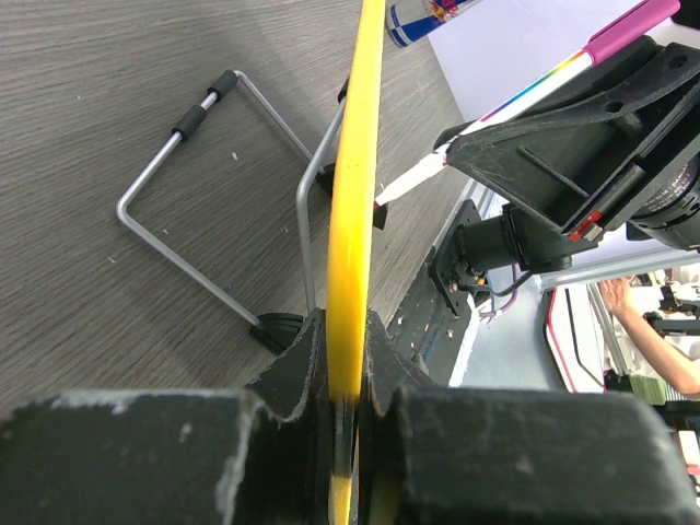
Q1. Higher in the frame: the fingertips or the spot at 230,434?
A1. The fingertips.

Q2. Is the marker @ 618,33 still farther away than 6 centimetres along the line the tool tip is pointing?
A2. Yes.

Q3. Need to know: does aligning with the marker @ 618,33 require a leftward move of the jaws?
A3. No.

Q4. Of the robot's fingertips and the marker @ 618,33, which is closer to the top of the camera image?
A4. The marker @ 618,33.

